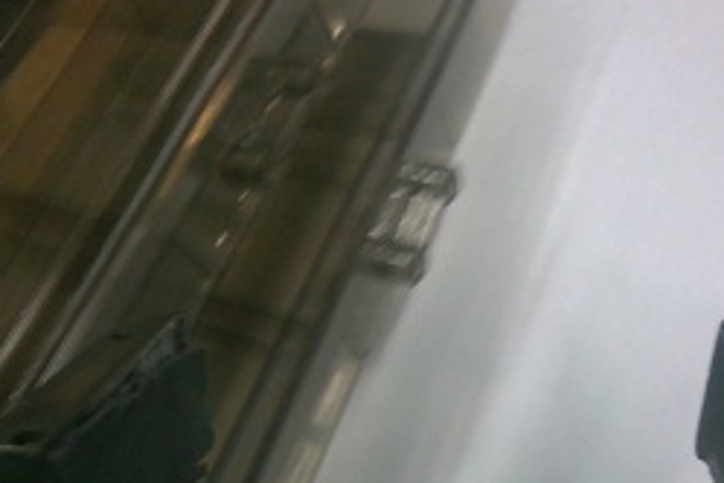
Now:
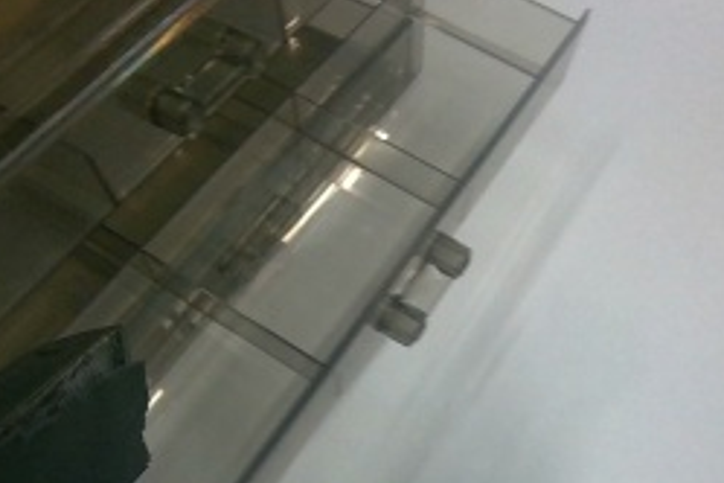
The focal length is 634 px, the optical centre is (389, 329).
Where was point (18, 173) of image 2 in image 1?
[115, 277]
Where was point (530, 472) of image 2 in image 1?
out of view
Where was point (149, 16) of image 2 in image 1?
[199, 75]
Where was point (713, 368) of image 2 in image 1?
out of view
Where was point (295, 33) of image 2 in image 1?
[346, 43]
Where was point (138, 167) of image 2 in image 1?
[228, 232]
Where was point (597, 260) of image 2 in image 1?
out of view
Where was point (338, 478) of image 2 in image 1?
out of view
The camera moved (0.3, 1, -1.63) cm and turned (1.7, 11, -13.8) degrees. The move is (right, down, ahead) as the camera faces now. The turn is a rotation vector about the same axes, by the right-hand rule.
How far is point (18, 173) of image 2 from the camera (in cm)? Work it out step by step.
In image 1: (115, 277)
Lens distortion: small
Without the rotation = (115, 277) rotated by (-1.7, -11, 13.8) degrees = (-21, 205)
Shift in x = -21 - 18 = -39 px
Pixels from centre = -21 - 389 = -410 px
Depth = (focal length * move right - pixels from centre * move ahead) / shift = (634 * 0.3 - (-410) * (-1.63)) / (-39) = (190.2 - 668.3) / (-39) = -478.1 / (-39) = 12.3 cm
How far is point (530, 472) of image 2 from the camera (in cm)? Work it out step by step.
In image 1: out of view, so can't triangulate
Depth ~ 20.2 cm
